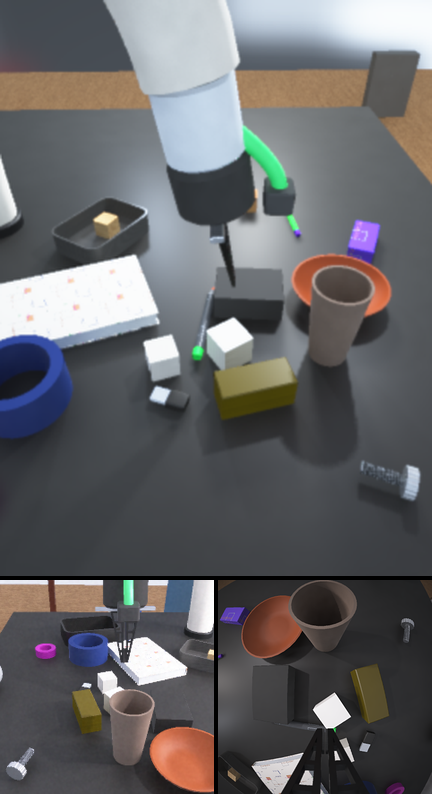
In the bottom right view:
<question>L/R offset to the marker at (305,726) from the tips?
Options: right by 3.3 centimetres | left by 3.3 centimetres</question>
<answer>left by 3.3 centimetres</answer>
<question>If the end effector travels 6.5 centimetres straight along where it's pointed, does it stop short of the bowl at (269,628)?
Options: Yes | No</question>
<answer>Yes</answer>
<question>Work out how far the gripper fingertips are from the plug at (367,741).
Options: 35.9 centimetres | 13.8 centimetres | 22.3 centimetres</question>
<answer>13.8 centimetres</answer>
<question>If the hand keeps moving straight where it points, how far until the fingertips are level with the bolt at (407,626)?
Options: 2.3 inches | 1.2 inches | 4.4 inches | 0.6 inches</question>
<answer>4.4 inches</answer>
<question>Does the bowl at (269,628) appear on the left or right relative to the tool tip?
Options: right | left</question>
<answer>left</answer>
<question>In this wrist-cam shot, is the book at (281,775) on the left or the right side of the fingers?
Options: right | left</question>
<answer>left</answer>
